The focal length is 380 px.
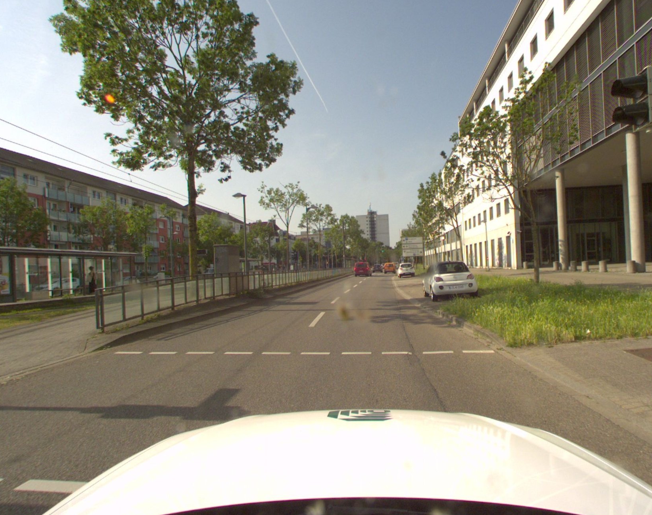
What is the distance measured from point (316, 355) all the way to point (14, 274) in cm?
1880

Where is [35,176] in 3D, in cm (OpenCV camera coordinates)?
(-3445, -951, 4898)

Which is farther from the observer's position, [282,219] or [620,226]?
[620,226]

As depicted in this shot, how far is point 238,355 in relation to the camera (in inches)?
270

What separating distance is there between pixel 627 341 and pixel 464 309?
11.7 ft

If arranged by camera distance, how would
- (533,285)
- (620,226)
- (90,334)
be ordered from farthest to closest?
(620,226) → (533,285) → (90,334)

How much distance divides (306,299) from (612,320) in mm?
12287

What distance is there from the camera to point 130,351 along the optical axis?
24.7ft

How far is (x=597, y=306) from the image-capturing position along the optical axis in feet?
26.2

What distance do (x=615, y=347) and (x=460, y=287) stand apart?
322 inches

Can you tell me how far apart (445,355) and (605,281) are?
11870 mm

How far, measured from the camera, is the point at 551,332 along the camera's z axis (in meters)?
6.31

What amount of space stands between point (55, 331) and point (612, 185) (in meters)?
40.1

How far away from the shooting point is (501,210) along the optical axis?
36.8 m

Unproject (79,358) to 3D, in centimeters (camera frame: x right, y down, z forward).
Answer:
(-435, 178, 718)

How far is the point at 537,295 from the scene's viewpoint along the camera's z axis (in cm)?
982

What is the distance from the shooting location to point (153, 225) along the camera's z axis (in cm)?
3037

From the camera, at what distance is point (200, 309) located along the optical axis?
42.0 ft

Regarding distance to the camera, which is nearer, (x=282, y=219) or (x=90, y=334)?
(x=90, y=334)

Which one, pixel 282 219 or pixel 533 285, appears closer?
pixel 533 285

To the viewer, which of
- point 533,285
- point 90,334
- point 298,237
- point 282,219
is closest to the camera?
point 90,334

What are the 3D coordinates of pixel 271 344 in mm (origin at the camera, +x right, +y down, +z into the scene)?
(-1039, 1692, 7667)

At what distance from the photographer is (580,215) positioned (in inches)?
1283
